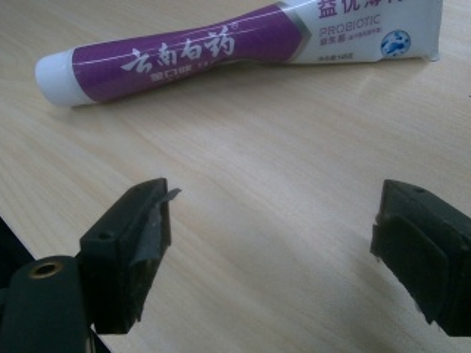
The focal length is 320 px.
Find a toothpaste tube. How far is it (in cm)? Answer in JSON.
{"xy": [299, 31], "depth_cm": 14.0}
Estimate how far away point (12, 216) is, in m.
0.155
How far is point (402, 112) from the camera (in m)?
0.145
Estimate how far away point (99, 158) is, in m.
0.163
